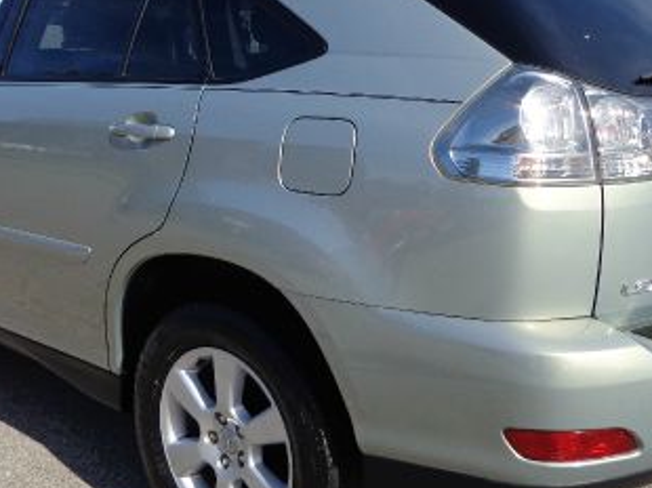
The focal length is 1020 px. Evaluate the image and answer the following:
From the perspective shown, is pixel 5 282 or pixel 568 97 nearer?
pixel 568 97

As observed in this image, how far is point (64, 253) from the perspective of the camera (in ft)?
9.80

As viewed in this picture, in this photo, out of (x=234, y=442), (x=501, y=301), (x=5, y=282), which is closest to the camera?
(x=501, y=301)

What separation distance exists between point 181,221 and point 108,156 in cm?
38

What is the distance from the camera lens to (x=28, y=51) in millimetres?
3247

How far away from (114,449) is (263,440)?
1.12 m

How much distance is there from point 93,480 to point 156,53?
1.38 metres

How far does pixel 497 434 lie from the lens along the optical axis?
2.18 metres

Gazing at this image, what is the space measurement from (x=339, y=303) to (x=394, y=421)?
283mm

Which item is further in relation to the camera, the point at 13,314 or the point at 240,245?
the point at 13,314

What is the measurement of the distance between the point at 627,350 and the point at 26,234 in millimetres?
1838

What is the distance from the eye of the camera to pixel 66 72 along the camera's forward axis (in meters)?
3.07

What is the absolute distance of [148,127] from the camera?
2.70 m

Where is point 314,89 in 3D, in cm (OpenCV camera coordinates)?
(-3, -36, 237)

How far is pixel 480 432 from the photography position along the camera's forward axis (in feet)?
7.19

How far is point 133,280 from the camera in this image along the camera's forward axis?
2.82 metres

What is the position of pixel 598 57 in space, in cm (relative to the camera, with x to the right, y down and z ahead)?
(62, -42, 227)

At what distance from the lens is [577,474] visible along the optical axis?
2199 millimetres

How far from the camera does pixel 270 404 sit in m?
2.57

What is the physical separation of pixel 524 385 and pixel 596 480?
0.29 metres

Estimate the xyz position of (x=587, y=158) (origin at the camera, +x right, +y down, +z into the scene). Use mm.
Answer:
(548, -179, 2124)

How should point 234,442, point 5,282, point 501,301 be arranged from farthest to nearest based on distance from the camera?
1. point 5,282
2. point 234,442
3. point 501,301
